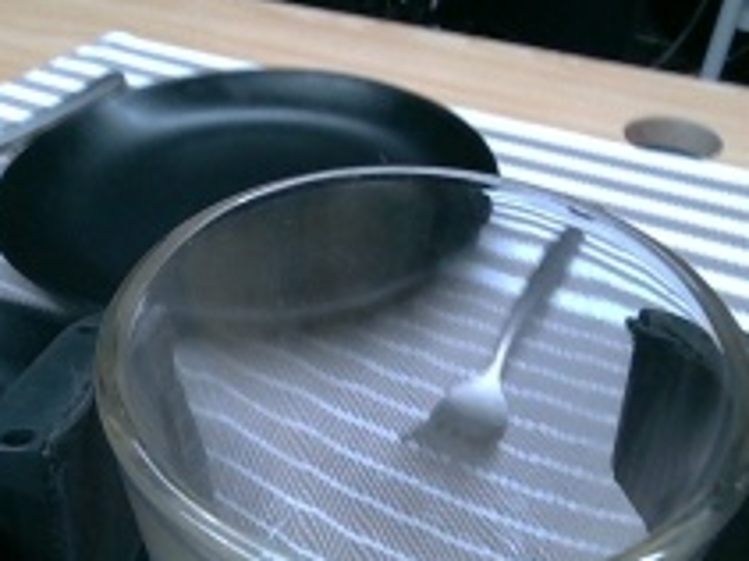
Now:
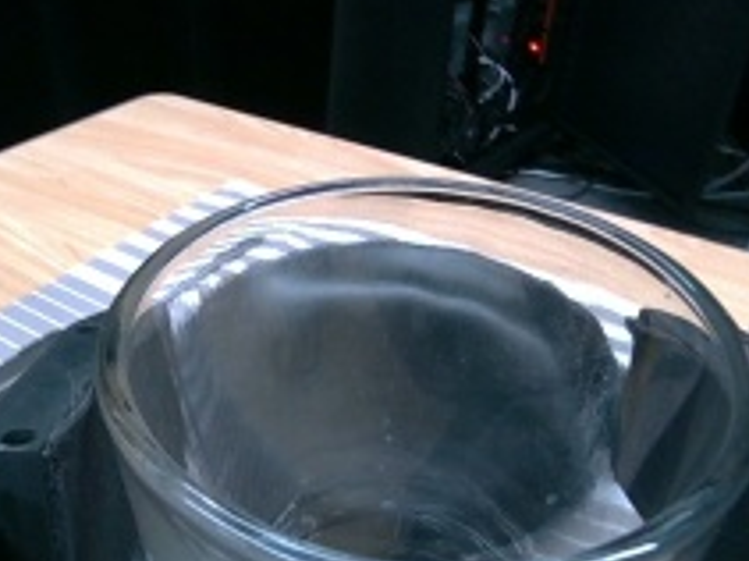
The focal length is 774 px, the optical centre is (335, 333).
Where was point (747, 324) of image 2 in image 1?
[620, 125]
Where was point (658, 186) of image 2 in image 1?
hidden
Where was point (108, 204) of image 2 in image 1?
out of view
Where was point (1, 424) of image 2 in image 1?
on the gripper
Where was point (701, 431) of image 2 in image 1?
on the gripper
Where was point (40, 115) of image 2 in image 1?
out of view
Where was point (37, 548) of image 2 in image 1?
on the gripper
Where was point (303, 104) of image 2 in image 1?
hidden
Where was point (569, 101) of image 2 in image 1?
out of view
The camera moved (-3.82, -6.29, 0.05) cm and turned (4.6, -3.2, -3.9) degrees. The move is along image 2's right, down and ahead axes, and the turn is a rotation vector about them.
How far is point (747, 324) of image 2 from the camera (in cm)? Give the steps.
Same point in image 1: (620, 125)
Lens distortion: small
Corrected for the turn = (620, 125) rotated by (-4.6, 3.2, 3.9) degrees = (676, 208)
Shift in y = 208 − 324 = -116 px
Pixels from centre = 208 − 333 = -125 px
Depth = (focal length × move down − pixels from centre × move ahead) / shift = (774 × (-6.29) − (-125) × 0.05) / (-116) = (-4868.46 − (-6.25)) / (-116) = -4862.21 / (-116) = 41.9 cm
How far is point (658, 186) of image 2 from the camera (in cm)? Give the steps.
Same point in image 1: hidden, so can't triangulate
Estimated depth ≈ 166.8 cm
